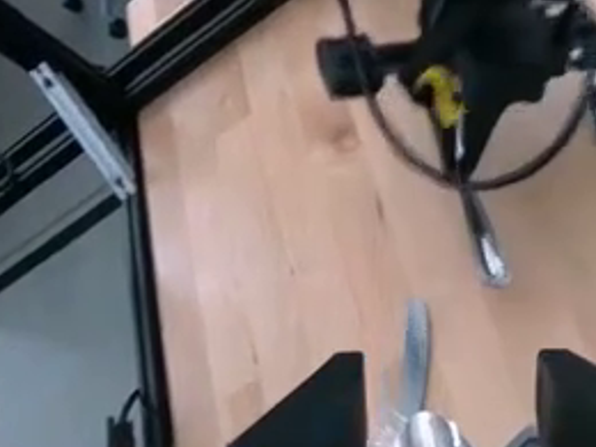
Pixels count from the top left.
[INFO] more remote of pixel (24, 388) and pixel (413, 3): Pixel (24, 388)
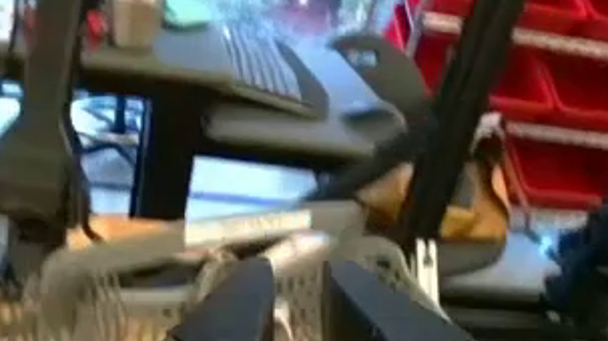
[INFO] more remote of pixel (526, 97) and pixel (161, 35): Pixel (526, 97)
